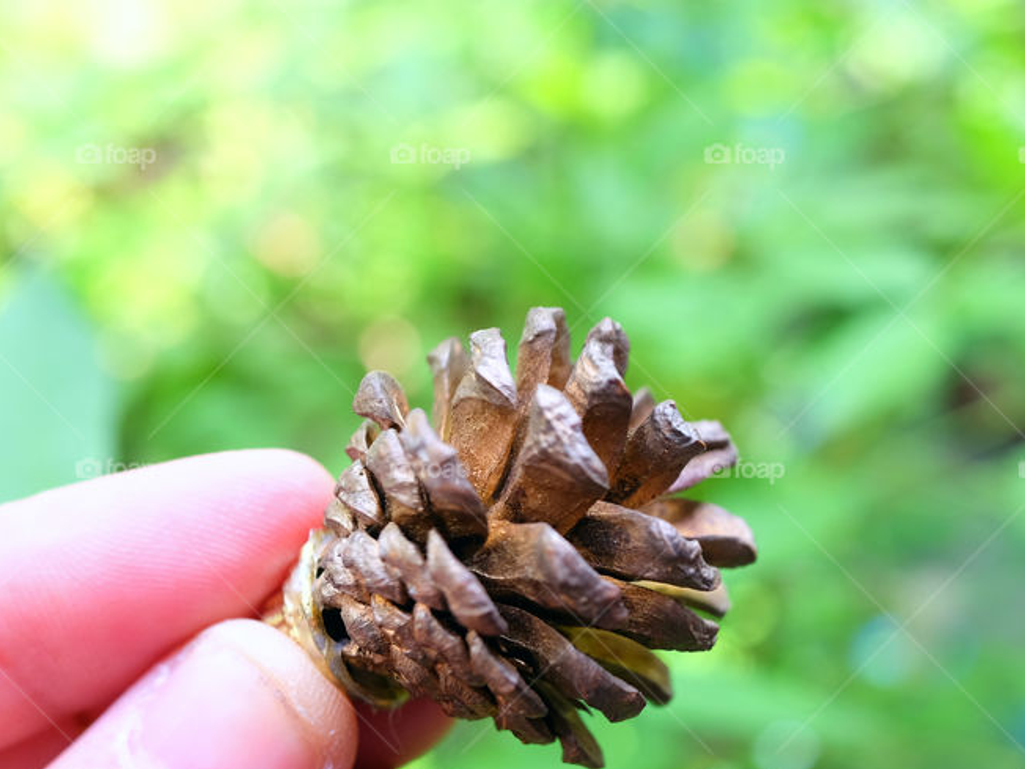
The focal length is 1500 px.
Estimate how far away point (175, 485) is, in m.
0.132
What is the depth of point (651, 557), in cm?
10.7
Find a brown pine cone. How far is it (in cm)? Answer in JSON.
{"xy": [519, 540], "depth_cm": 10.5}
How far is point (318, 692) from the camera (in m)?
0.116
